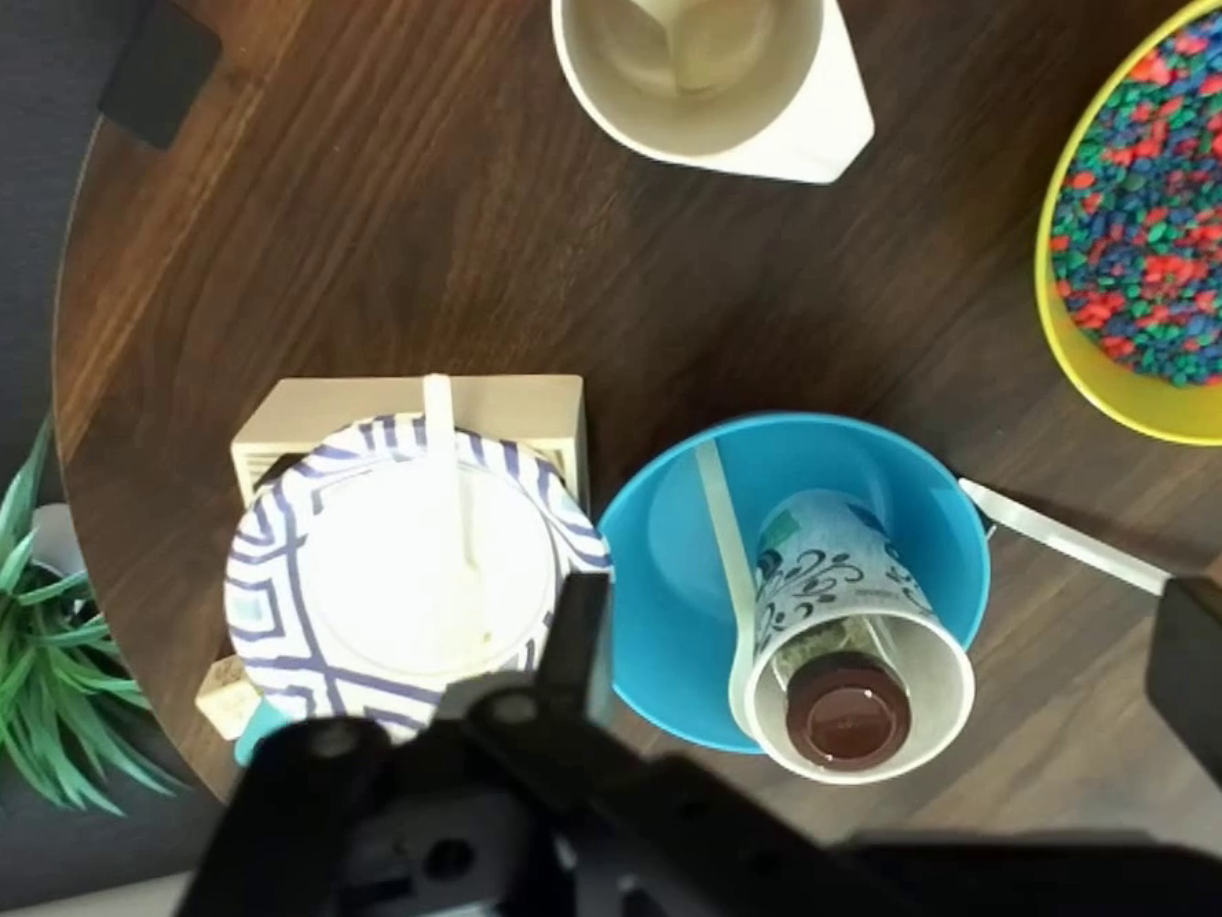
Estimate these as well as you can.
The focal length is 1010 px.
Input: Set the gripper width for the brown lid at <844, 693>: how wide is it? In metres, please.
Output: About 0.042 metres across.
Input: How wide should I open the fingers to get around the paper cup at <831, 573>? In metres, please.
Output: 0.084 metres, roughly.
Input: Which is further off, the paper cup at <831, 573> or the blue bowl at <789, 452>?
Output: The blue bowl lies farther out.
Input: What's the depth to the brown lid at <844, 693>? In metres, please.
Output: Looks like 0.348 metres.
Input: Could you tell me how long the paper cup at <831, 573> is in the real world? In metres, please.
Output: It's 0.119 metres long.
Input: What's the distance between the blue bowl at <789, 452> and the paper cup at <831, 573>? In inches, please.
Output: The distance is about 3.3 inches.
